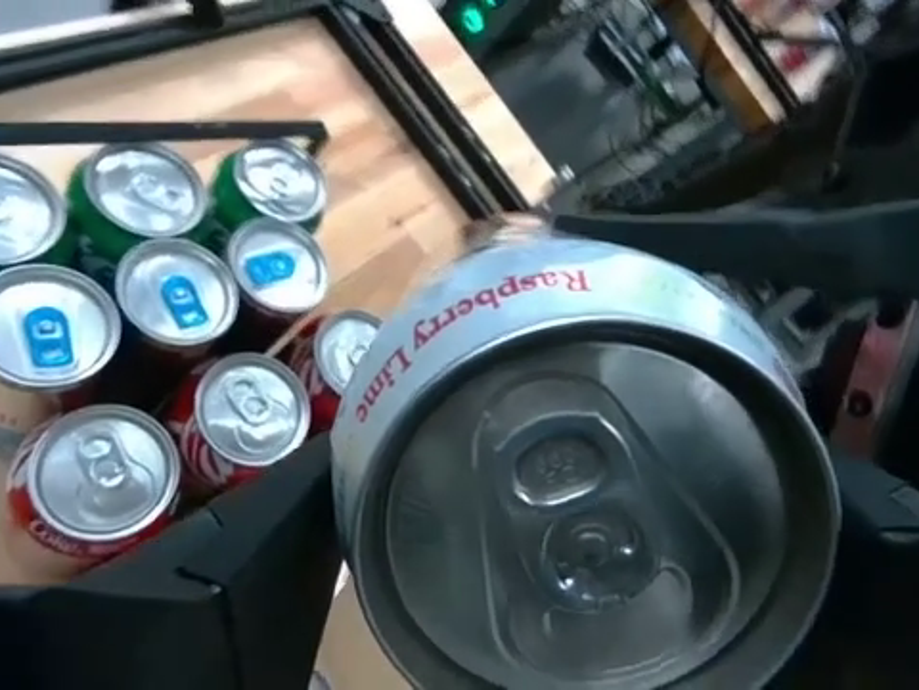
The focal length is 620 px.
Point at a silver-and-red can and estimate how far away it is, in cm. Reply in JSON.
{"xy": [94, 470], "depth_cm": 24.6}
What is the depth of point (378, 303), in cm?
56.8
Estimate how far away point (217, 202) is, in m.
0.33
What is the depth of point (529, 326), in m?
0.07
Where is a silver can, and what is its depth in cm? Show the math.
Location: (584, 472)
Opposite edges: (334, 463), (828, 463)
Apparent size = 828 − 334 = 494 px
True size ≈ 6.0 cm
Distance = focal length × true size / apparent size = 620 × 6.0 / 494 = 7.5 cm
